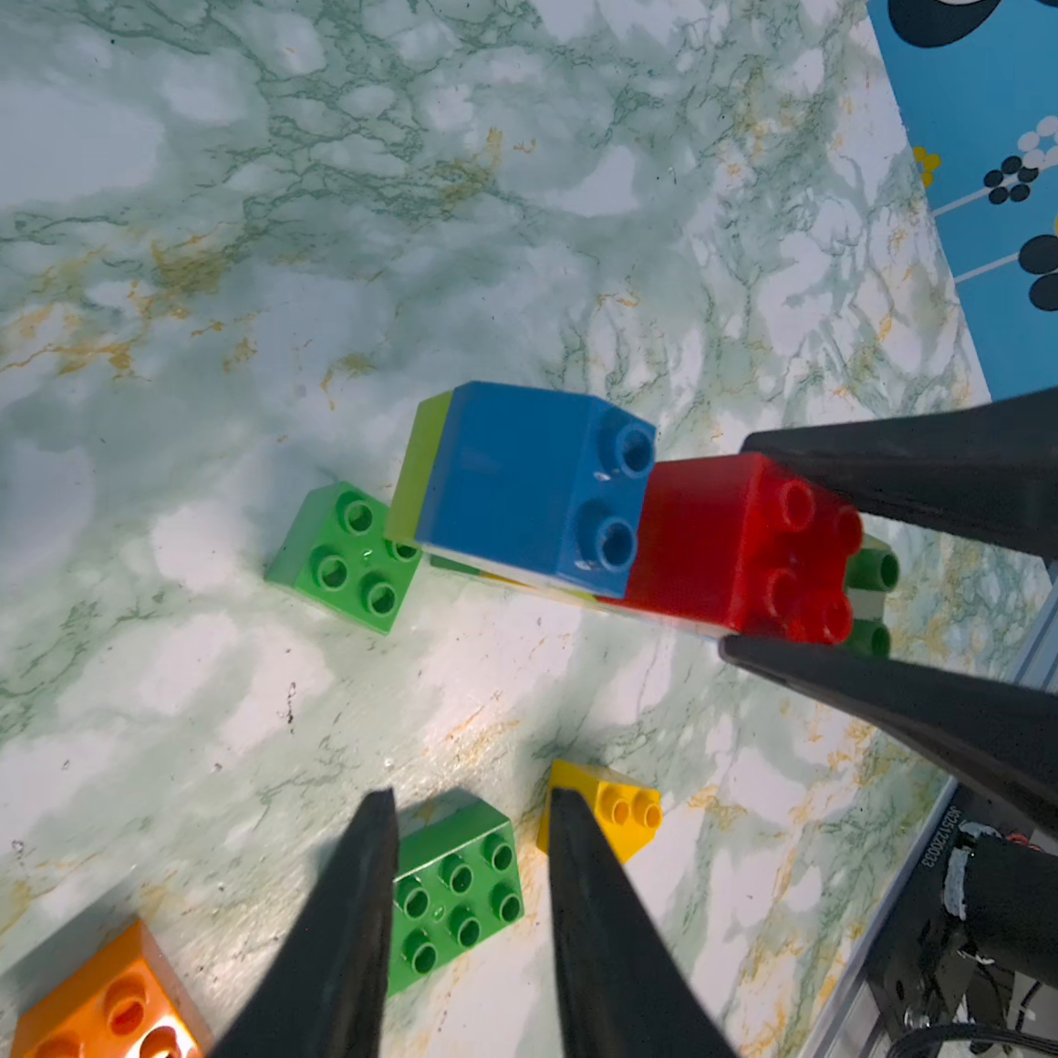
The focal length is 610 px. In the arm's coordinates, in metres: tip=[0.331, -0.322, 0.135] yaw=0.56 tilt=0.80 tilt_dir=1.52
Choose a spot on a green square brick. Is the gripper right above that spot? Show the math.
Green square brick: pixel (347, 555)
Where the gripper would land: (270, 703)
Offset right in the picture ≈ 0.010 m
Offset up in the picture ≈ 0.043 m
Picture right, in the arm's axes = (cos(yaw), sin(yaw)) = (cos(0.56), sin(0.56)) = (0.847, 0.531)
Picture up, in the arm's axes = (-sin(yaw), cos(yaw)) = (-0.531, 0.847)
Move = offset right * picture right + offset up * picture up = 0.010 * (0.847, 0.531) + 0.043 * (-0.531, 0.847) = (-0.014, 0.042) m
Target = tip + move = (0.331, -0.322) + (-0.014, 0.042) = (0.317, -0.280) m
Length of the move = sqrt((-0.014)^2 + 0.042^2) = 0.044 m
Lined up (within 0.02 m)? 0.044 >= 0.02, so no
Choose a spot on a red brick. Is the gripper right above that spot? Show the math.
Red brick: pixel (722, 543)
Where the gripper would land: (270, 703)
Offset right in the picture ≈ 0.051 m
Offset up in the picture ≈ 0.042 m
Picture right, in the arm's axes = (cos(yaw), sin(yaw)) = (cos(0.56), sin(0.56)) = (0.847, 0.531)
Picture up, in the arm's axes = (-sin(yaw), cos(yaw)) = (-0.531, 0.847)
Move = offset right * picture right + offset up * picture up = 0.051 * (0.847, 0.531) + 0.042 * (-0.531, 0.847) = (0.021, 0.063) m
Target = tip + move = (0.331, -0.322) + (0.021, 0.063) = (0.352, -0.259) m
Length of the move = sqrt(0.021^2 + 0.063^2) = 0.066 m
Lined up (within 0.02 m)? 0.066 >= 0.02, so no
